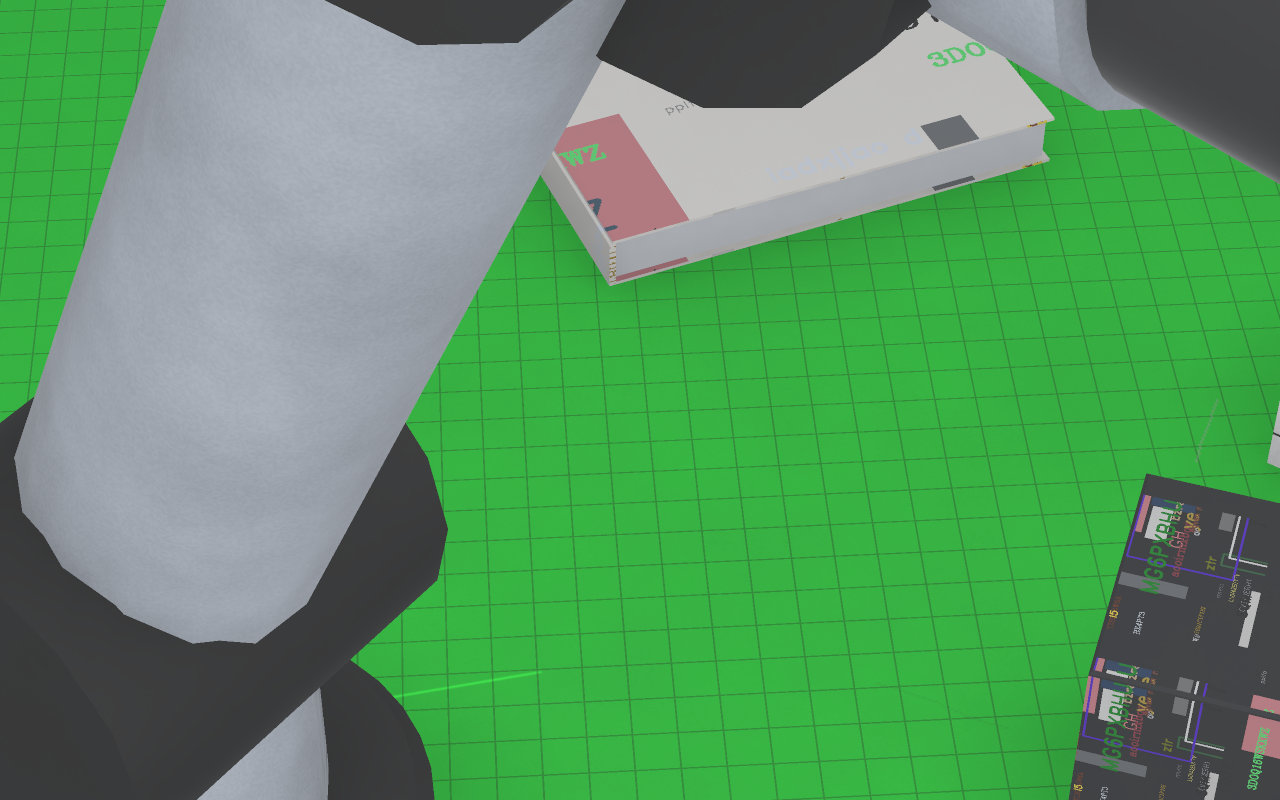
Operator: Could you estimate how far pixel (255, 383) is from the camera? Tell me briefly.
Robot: About 20.1 inches.
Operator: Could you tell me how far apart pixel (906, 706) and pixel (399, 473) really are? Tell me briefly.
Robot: That's roughly 7.1 inches.
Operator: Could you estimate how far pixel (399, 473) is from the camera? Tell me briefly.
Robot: The camera is 24.7 inches from pixel (399, 473).
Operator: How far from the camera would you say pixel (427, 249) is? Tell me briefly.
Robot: It's 18.9 inches away.
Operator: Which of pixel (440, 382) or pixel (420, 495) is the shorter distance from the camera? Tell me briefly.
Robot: The closer one is pixel (420, 495).
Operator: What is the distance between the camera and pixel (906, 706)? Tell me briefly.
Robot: It's roughly 29.7 inches from the lens.
